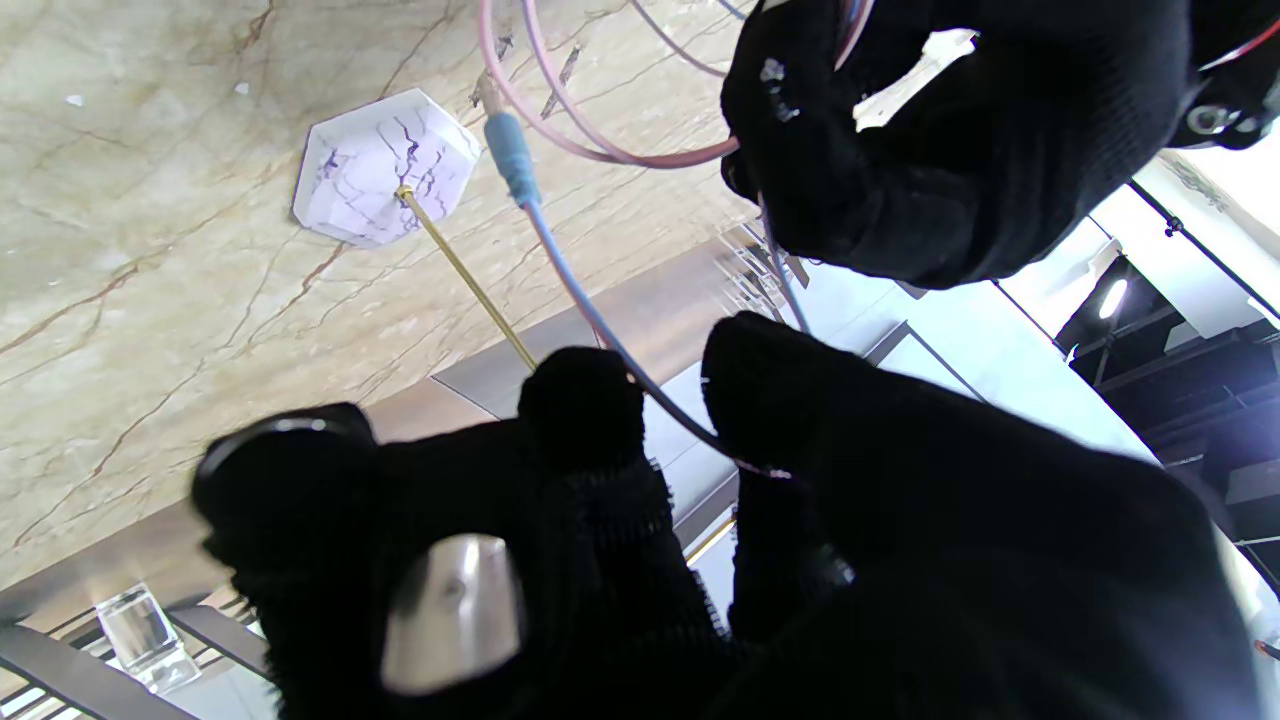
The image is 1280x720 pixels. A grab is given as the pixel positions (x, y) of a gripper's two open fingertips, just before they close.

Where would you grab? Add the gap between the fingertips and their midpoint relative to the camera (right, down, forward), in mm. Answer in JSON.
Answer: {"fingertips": [[446, 326], [514, 271]], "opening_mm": 45, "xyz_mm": [-81, -31, 279]}

